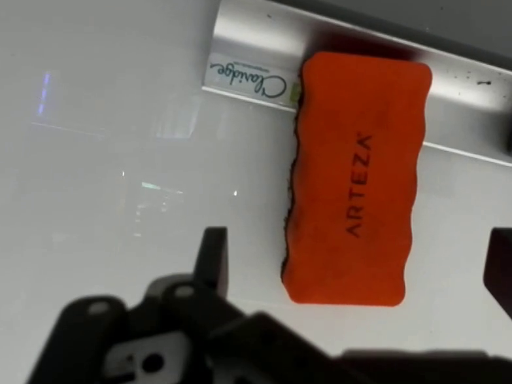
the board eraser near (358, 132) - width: 2 in
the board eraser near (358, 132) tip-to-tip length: 4 in
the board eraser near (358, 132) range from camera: 8 in
